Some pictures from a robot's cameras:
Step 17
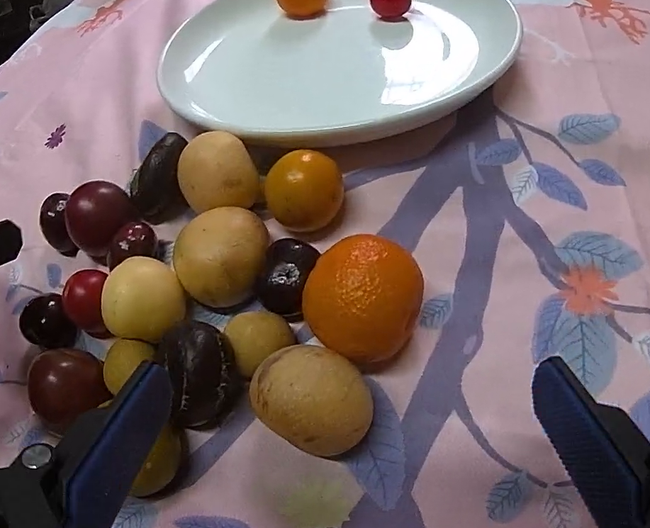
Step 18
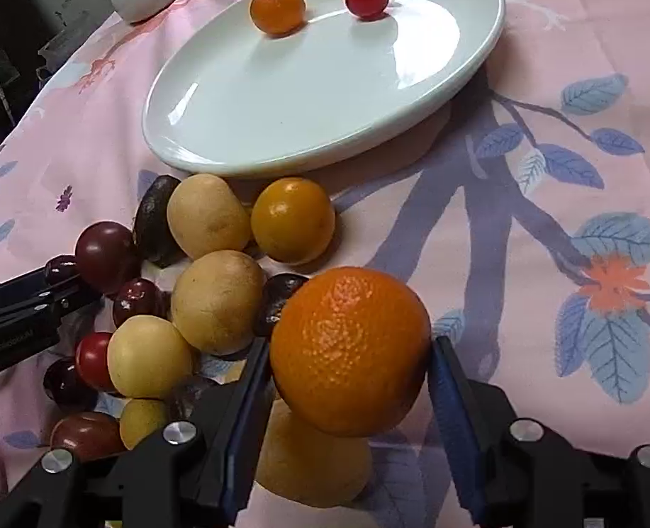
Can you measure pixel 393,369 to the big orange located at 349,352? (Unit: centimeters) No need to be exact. 1 cm
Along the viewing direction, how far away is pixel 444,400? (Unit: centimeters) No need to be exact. 9 cm
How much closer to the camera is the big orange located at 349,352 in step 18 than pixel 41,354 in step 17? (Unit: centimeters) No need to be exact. 6 cm
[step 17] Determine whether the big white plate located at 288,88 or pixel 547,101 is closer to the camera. Pixel 547,101
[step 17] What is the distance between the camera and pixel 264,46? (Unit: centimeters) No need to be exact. 31 cm
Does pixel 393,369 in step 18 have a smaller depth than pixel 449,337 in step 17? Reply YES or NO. YES
